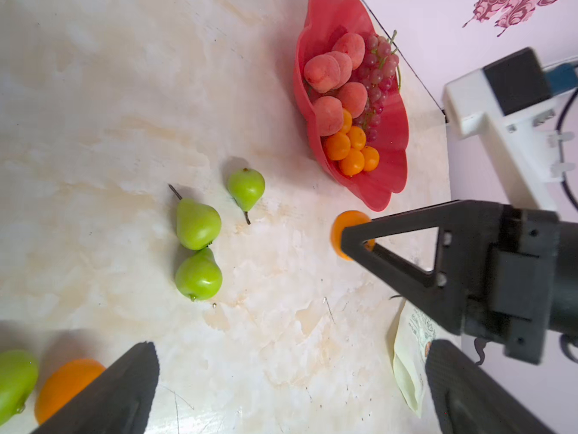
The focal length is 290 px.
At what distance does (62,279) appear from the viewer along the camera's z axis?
6.53 inches

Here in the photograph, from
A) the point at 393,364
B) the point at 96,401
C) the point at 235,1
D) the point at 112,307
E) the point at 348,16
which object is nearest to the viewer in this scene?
the point at 96,401

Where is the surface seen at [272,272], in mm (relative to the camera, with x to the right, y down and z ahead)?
(-16, 48, 280)

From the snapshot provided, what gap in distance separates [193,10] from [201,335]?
0.250 meters

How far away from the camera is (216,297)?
0.774 ft

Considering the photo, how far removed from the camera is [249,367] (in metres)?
0.255

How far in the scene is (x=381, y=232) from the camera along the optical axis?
0.181 metres

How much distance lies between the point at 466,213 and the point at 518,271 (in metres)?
0.032

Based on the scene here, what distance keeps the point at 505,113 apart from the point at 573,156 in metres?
0.733

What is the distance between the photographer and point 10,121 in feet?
0.498

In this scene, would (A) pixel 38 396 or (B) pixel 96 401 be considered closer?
(B) pixel 96 401

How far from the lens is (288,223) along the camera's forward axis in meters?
0.303

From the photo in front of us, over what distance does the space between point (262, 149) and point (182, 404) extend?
0.204 meters

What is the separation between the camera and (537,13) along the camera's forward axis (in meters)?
0.554

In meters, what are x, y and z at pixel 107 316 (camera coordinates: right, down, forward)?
(-0.111, 0.056, 0.181)

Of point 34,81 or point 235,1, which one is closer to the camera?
point 34,81

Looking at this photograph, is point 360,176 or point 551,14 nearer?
point 360,176

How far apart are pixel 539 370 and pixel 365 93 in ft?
2.292

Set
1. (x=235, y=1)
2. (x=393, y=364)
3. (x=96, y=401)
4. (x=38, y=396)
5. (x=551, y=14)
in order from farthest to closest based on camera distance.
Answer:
(x=551, y=14) → (x=393, y=364) → (x=235, y=1) → (x=38, y=396) → (x=96, y=401)

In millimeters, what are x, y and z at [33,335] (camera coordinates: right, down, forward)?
(-134, 58, 156)

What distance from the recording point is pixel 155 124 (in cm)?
20.8

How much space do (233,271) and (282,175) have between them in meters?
0.107

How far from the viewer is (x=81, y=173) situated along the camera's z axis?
174 millimetres
